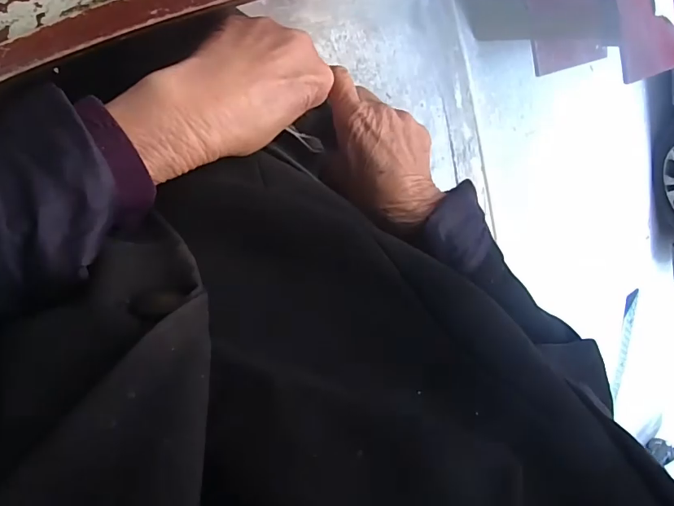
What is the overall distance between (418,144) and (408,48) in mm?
847

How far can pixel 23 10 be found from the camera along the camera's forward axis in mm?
198

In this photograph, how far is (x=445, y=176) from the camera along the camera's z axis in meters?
1.234

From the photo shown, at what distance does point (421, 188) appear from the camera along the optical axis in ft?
1.090

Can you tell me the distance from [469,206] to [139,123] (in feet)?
0.737

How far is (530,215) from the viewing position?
5.090 ft

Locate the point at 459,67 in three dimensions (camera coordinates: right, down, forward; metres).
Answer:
(0.345, -0.454, 1.216)

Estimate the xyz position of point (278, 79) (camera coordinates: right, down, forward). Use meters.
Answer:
(-0.027, -0.090, 0.251)

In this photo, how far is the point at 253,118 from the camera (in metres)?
0.244

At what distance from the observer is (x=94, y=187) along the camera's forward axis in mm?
187

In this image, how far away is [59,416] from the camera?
13.0cm

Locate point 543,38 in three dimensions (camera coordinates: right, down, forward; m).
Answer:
(0.628, -0.557, 1.244)

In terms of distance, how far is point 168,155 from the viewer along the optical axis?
221mm

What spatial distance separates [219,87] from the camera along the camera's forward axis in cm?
23.2

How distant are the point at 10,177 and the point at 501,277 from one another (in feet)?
0.990
